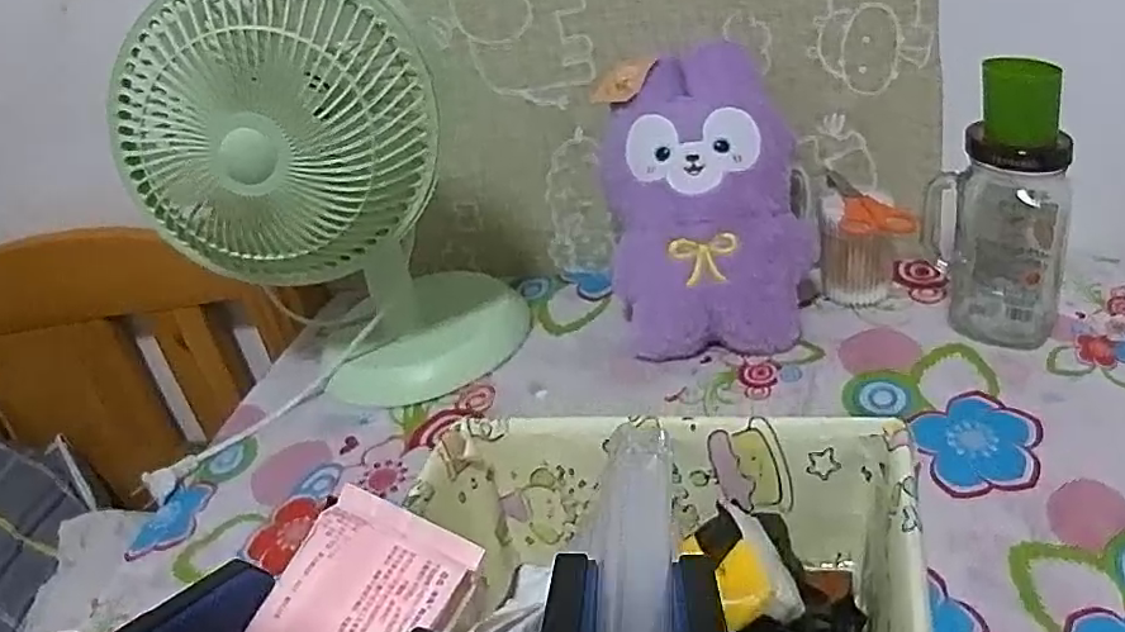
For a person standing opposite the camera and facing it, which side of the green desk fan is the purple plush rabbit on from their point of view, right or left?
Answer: left
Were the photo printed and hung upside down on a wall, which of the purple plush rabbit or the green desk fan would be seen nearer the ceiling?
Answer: the purple plush rabbit
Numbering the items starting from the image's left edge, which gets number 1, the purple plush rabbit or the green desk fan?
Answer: the green desk fan
